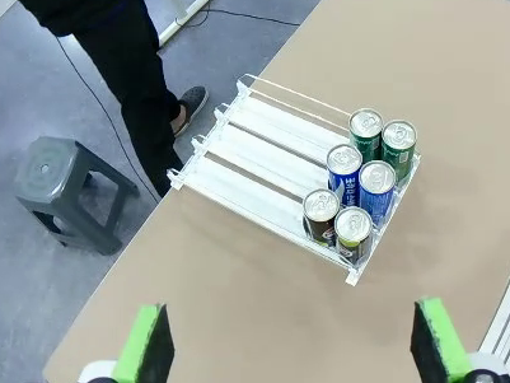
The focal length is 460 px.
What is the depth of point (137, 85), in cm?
127.5
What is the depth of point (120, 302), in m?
0.729
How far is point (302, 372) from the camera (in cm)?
64.4
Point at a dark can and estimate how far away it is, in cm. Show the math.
Pixel: (321, 205)
Edge pixels: (304, 214), (335, 219)
Apparent size = sqrt((335 - 304)^2 + (219 - 214)^2) = 31 px
Actual size ≈ 4.4 cm
Depth = focal length * actual size / apparent size = 460 * 4.4 / 31 = 65.3 cm
